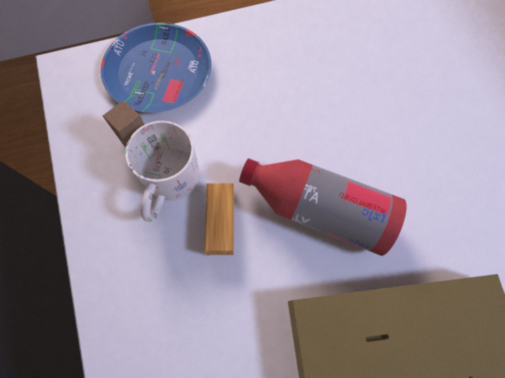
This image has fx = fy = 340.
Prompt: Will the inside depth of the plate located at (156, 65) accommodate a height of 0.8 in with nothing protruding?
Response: No.

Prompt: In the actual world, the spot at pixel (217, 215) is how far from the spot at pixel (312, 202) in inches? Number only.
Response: 4.2

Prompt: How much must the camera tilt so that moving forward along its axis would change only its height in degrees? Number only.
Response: 20

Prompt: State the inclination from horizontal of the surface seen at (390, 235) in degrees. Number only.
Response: 35

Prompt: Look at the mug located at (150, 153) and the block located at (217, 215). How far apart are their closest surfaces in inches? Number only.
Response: 0.6

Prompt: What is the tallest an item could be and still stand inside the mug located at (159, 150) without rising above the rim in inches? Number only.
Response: 2.4

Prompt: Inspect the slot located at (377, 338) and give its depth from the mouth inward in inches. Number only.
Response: 0.2

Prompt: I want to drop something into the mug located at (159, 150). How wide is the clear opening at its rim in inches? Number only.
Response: 2.6

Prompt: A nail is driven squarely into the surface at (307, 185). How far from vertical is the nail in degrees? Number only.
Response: 6

